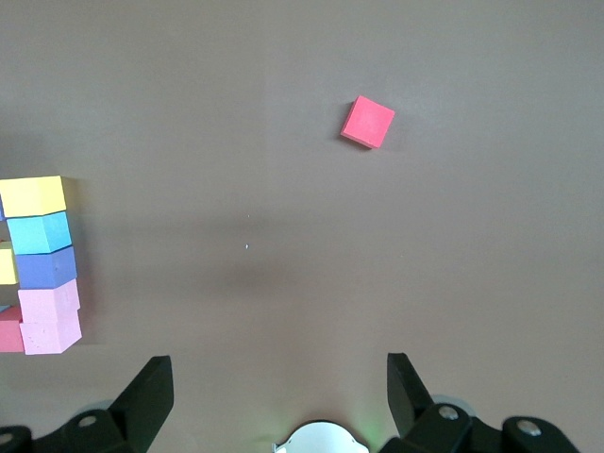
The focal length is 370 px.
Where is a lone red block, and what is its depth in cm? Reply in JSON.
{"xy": [368, 122], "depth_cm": 55.3}
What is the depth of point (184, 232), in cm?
64.8
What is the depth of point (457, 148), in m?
0.615
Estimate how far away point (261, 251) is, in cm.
65.3
